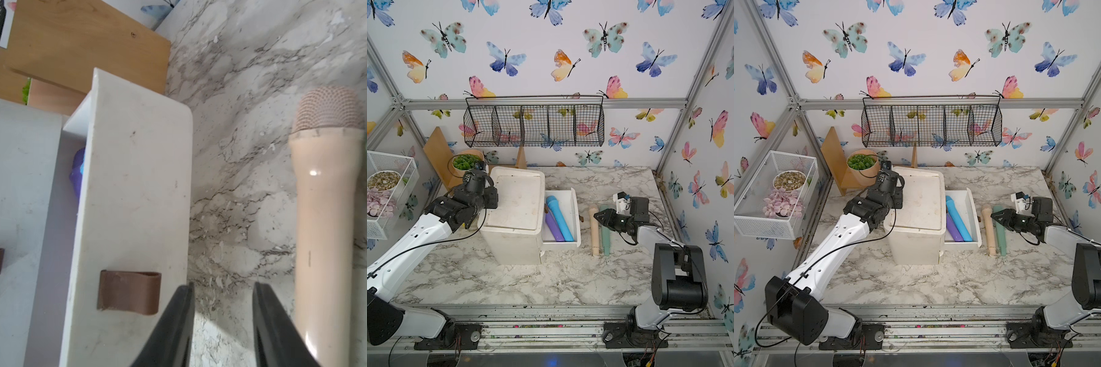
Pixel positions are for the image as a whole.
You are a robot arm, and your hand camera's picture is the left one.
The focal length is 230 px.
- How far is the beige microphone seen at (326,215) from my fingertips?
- 3.3 in, roughly.
